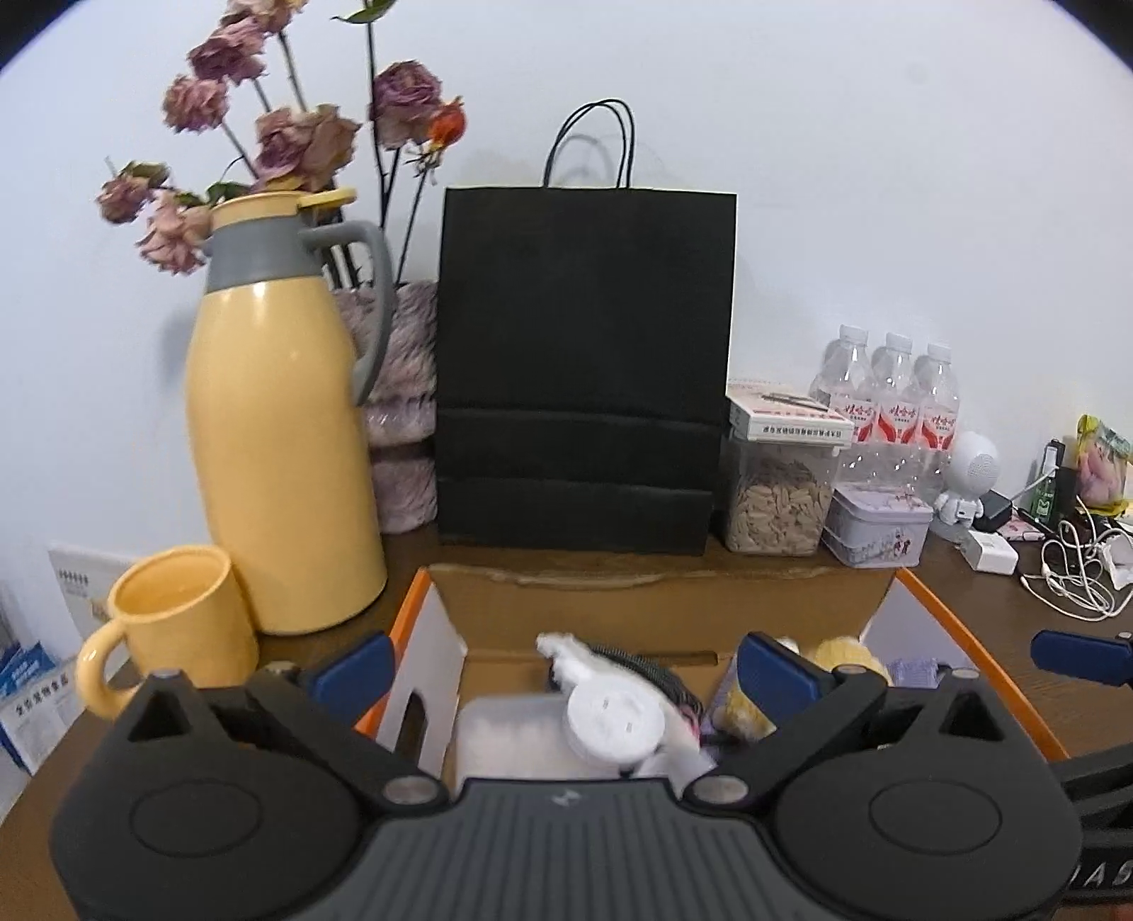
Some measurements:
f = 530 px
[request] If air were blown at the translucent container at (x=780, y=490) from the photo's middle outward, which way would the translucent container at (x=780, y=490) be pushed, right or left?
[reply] right
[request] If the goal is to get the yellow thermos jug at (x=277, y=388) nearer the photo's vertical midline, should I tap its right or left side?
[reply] left
